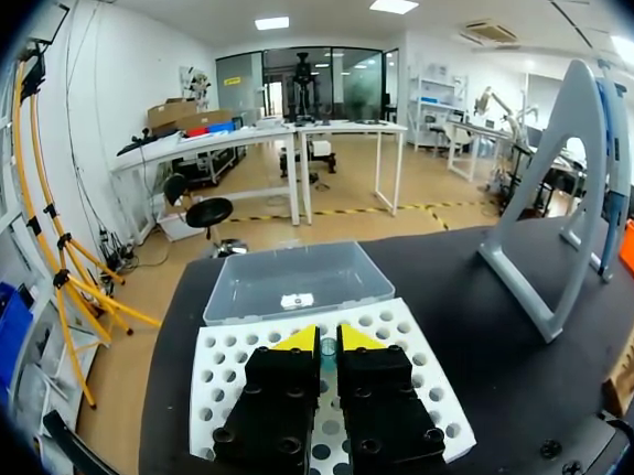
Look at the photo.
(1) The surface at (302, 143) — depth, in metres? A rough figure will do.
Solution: 1.48 metres or so.
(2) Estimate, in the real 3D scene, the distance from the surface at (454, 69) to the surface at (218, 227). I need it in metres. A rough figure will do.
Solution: My estimate is 5.05 metres.
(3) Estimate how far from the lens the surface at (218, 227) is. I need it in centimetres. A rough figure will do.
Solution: That's 189 centimetres.
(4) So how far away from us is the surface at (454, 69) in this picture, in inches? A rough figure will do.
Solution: The surface at (454, 69) sits about 126 inches away.
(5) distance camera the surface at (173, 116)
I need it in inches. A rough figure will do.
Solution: It's 82 inches away.
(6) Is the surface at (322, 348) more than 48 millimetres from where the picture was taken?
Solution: Yes
